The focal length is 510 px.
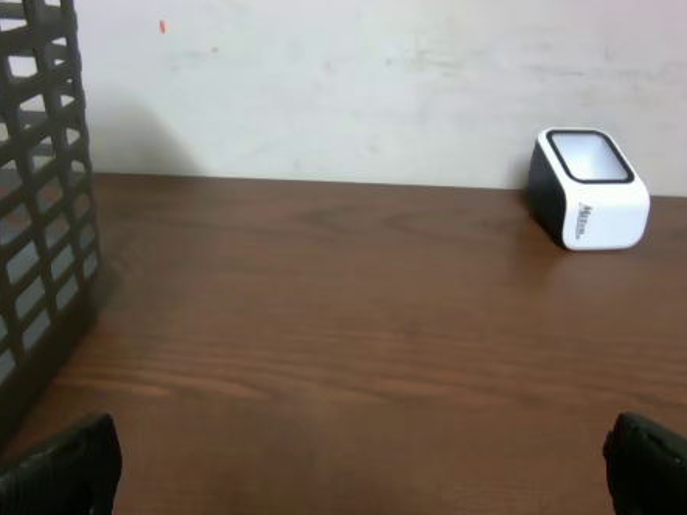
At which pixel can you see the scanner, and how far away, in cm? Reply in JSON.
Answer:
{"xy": [590, 186], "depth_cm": 45.6}

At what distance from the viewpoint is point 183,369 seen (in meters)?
0.337

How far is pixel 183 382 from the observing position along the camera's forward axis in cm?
32.8

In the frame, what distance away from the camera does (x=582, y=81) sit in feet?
1.762

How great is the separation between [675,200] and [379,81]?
38.9 centimetres

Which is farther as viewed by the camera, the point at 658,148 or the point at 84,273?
the point at 658,148

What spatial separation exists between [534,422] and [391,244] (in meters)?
0.227

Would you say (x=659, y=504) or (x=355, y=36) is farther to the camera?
(x=355, y=36)

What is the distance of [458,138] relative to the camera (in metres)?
0.574

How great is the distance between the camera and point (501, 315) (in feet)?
1.302

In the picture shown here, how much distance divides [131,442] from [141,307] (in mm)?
131

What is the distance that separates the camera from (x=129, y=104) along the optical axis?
57.0 cm

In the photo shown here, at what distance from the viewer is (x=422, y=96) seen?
551 mm

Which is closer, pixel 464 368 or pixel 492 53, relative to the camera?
pixel 464 368

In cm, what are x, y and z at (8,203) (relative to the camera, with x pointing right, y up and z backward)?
(-15.9, 2.5, -24.2)

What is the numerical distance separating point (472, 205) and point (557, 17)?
0.208m

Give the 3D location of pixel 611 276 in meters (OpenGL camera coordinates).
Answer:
(0.245, -0.018, -0.451)

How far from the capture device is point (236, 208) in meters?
0.544
